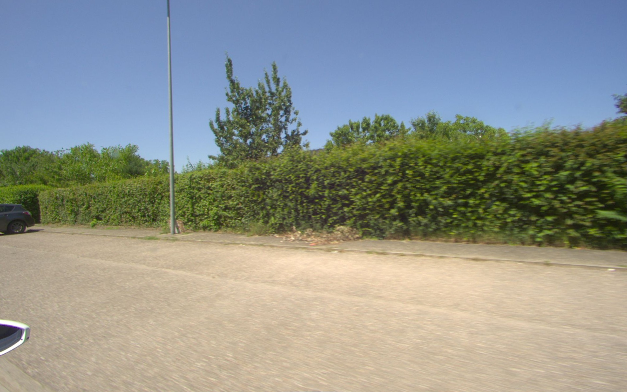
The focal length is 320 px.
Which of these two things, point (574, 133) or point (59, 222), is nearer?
point (574, 133)

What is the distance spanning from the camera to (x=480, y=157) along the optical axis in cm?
724

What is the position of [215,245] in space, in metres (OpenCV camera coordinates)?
(-2.82, 1.20, 9.15)

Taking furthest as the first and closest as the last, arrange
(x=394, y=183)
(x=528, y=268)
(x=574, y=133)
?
(x=394, y=183), (x=574, y=133), (x=528, y=268)

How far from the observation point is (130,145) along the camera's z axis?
1905 centimetres

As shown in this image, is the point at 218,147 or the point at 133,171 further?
the point at 133,171

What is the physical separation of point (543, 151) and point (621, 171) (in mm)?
1257

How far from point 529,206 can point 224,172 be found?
8963 mm

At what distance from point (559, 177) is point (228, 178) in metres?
9.15

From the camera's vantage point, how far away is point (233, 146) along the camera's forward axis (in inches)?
561

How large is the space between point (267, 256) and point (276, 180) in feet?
10.7

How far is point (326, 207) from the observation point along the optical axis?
8.94 meters

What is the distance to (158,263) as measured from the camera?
7143 millimetres

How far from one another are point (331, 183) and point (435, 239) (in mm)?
3029

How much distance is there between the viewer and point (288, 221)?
967 centimetres

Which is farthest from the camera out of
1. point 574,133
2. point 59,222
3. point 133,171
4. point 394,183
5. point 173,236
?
point 59,222

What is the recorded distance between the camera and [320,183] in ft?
30.2

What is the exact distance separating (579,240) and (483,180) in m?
2.05

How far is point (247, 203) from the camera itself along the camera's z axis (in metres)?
10.6

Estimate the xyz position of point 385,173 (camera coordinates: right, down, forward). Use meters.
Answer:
(1.86, -0.69, 8.29)

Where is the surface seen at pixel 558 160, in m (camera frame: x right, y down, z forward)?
(4.81, -0.78, 6.30)

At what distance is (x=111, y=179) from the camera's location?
17151 millimetres
